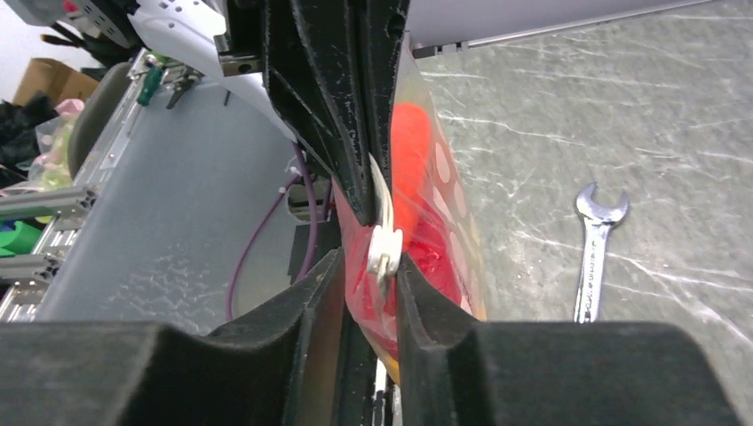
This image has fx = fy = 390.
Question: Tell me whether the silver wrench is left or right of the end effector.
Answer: Right, as far as I can tell.

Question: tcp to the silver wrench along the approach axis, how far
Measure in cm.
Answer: Something like 15.5 cm.

